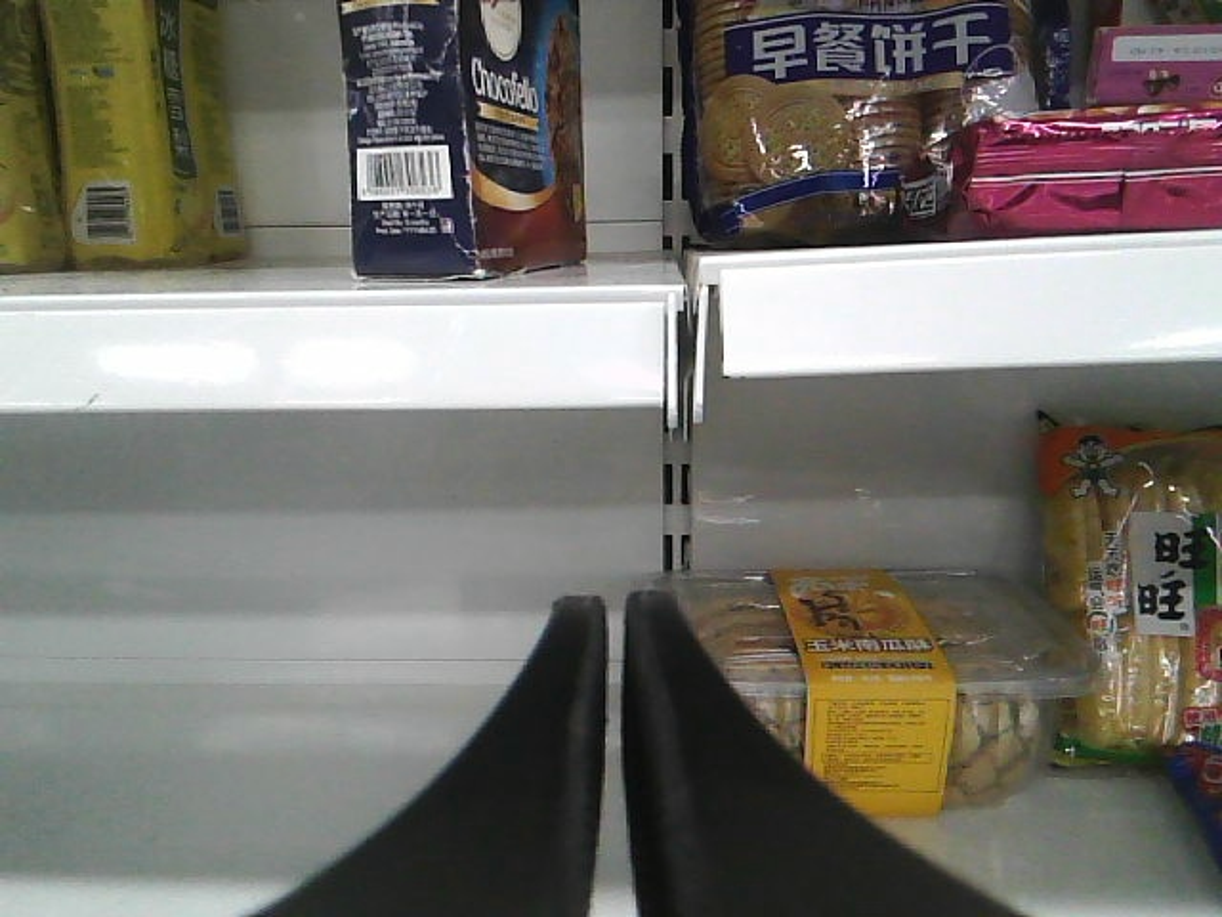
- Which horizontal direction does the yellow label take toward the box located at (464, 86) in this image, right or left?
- left
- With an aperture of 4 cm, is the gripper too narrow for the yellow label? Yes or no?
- yes
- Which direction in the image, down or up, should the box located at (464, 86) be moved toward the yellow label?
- down
